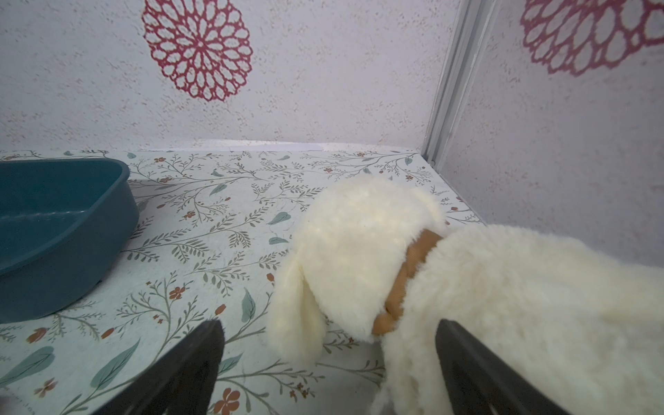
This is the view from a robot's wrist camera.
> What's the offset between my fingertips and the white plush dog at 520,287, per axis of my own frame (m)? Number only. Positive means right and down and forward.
(+0.089, -0.006, +0.019)
